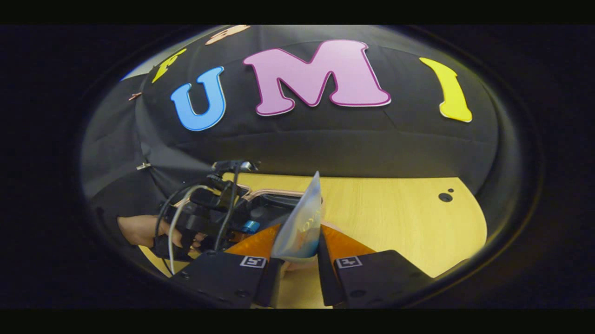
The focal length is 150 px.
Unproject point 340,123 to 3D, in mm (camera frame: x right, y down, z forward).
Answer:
(117, -148, 382)

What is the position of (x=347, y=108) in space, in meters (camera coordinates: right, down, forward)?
(0.129, -0.186, 0.349)

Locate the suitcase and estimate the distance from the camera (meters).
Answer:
[274,197], 0.427 meters

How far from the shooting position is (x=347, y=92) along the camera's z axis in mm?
320

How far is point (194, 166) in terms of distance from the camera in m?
0.661

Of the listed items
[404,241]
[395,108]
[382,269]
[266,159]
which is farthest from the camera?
[266,159]

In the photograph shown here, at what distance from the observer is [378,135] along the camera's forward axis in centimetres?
37.0

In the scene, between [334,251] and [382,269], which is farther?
[334,251]

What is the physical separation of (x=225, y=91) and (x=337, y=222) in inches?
22.86

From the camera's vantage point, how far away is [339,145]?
1.409 ft

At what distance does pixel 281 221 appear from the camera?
0.373m

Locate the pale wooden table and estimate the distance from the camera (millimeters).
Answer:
(395,218), 313 millimeters

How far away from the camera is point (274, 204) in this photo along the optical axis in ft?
1.418

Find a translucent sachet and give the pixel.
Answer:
[302, 222]

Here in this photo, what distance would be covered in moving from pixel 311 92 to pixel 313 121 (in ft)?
0.315

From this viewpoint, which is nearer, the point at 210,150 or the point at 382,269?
the point at 382,269

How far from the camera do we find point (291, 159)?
1.696 feet

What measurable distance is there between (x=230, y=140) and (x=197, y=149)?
0.240 m

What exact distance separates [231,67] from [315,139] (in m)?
0.405

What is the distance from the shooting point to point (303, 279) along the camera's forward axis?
22.1 cm
